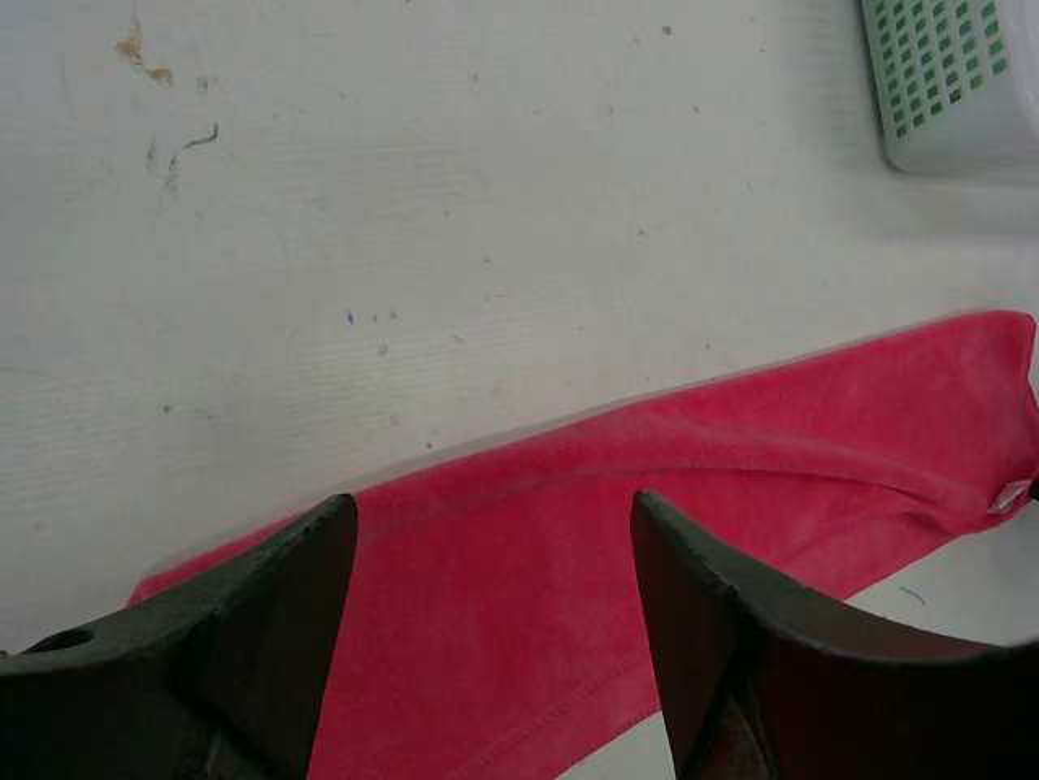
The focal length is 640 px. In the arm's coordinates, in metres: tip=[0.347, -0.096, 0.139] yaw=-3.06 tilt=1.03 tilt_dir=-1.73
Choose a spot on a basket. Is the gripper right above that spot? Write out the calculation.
Basket: pixel (953, 60)
Spot straight below the gripper: (395, 492)
Offset right in the image: about 0.296 m
Offset up in the image: about 0.244 m
Image right, in the arm's axes = (cos(yaw), sin(yaw)) = (cos(-3.06), sin(-3.06)) = (-0.997, -0.082)
Image up, in the arm's axes = (-sin(yaw), cos(yaw)) = (0.082, -0.997)
Move = offset right * image right + offset up * image up = 0.296 * (-0.997, -0.082) + 0.244 * (0.082, -0.997) = (-0.275, -0.268) m
Goal = tip + move = (0.347, -0.096) + (-0.275, -0.268) = (0.072, -0.364) m
Length of the move = sqrt((-0.275)^2 + (-0.268)^2) = 0.384 m
Lined up (within 0.02 m)? 0.384 >= 0.02, so no
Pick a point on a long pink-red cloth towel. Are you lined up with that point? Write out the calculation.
Long pink-red cloth towel: pixel (492, 658)
Spot straight below the gripper: (395, 492)
Offset right in the image: about 0.043 m
Offset up in the image: about -0.070 m
Image right, in the arm's axes = (cos(yaw), sin(yaw)) = (cos(-3.06), sin(-3.06)) = (-0.997, -0.082)
Image up, in the arm's axes = (-sin(yaw), cos(yaw)) = (0.082, -0.997)
Move = offset right * image right + offset up * image up = 0.043 * (-0.997, -0.082) + (-0.070) * (0.082, -0.997) = (-0.049, 0.066) m
Goal = tip + move = (0.347, -0.096) + (-0.049, 0.066) = (0.298, -0.030) m
Length of the move = sqrt((-0.049)^2 + 0.066^2) = 0.082 m
Lined up (within 0.02 m)? 0.082 >= 0.02, so no
